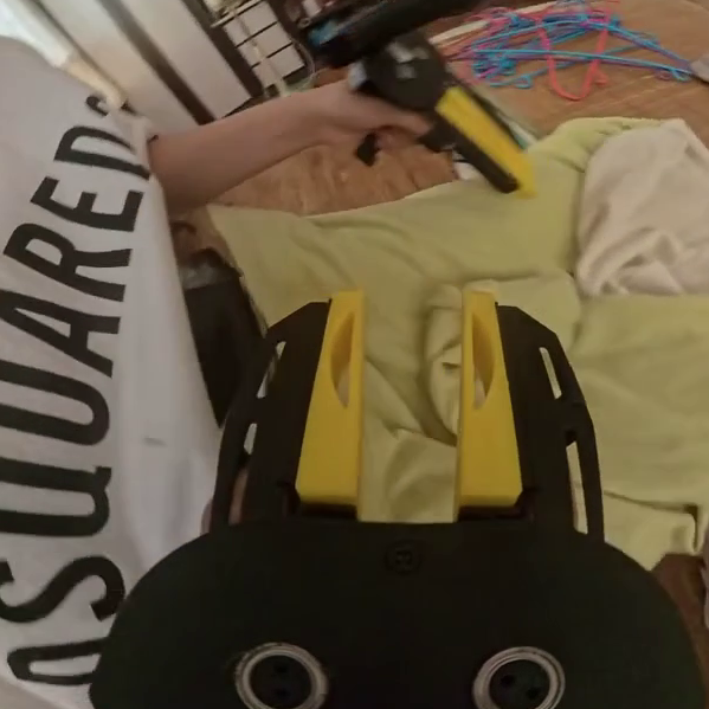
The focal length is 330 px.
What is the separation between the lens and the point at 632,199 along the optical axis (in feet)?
0.866

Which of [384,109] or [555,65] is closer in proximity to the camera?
[384,109]

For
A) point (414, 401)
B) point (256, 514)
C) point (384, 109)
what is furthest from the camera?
point (414, 401)

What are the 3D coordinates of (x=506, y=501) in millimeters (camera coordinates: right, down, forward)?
(29, 31, 61)

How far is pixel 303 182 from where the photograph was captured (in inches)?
67.93

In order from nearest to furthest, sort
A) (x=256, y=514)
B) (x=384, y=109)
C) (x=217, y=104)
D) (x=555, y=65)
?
(x=256, y=514) → (x=384, y=109) → (x=555, y=65) → (x=217, y=104)

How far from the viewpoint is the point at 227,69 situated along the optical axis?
2.228m

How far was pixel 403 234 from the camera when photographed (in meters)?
0.332

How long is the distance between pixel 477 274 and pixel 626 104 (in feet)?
1.605

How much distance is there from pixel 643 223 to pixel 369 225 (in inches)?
12.49

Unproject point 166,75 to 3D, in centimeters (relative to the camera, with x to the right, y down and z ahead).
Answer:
(-183.5, -238.1, 208.6)

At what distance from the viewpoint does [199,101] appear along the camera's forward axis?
7.891 ft

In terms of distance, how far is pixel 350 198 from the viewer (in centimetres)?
149.6

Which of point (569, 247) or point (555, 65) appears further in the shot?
point (555, 65)

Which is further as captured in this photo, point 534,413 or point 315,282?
point 315,282

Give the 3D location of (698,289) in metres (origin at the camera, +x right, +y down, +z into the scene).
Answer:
(0.361, -0.051, 0.226)

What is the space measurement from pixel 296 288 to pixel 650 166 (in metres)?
0.446

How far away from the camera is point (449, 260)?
0.321 m

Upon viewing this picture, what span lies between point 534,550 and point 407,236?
12.83 inches

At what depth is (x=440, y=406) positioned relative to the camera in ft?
0.940

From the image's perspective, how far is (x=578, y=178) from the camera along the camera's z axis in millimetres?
304

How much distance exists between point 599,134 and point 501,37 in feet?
1.693
